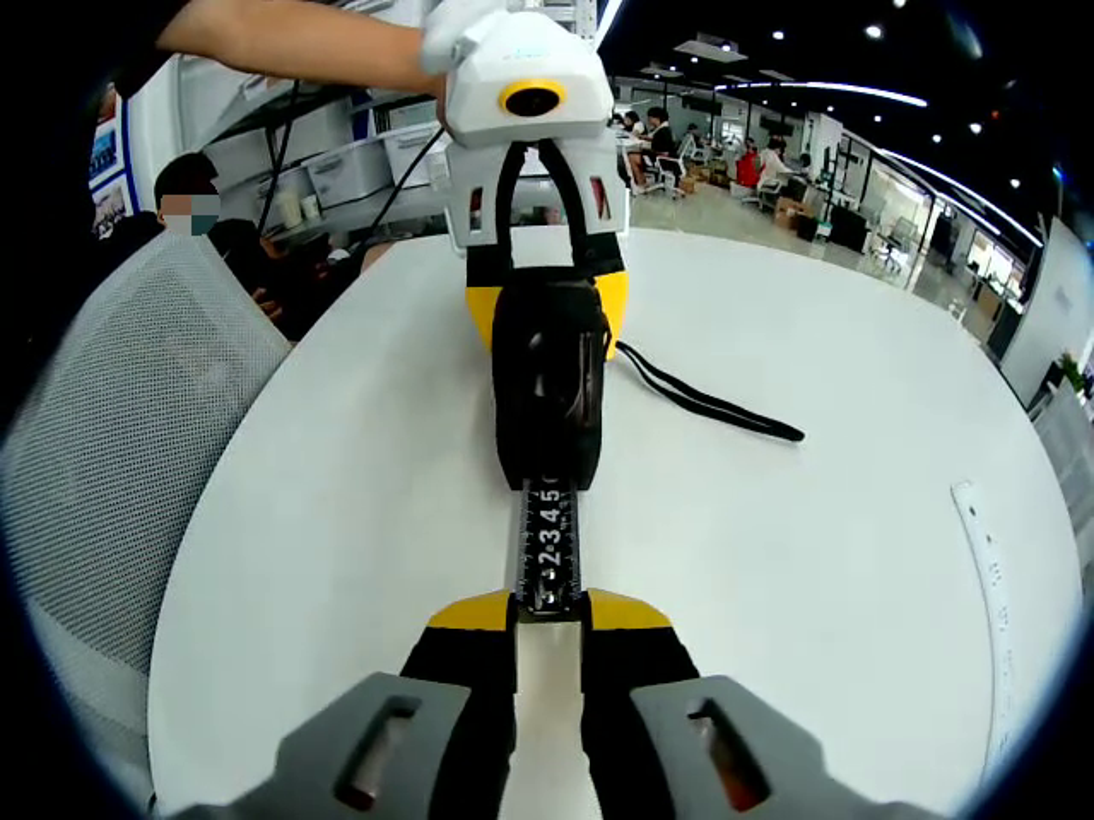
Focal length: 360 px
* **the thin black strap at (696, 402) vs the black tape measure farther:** the thin black strap
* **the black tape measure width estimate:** 0.02 metres
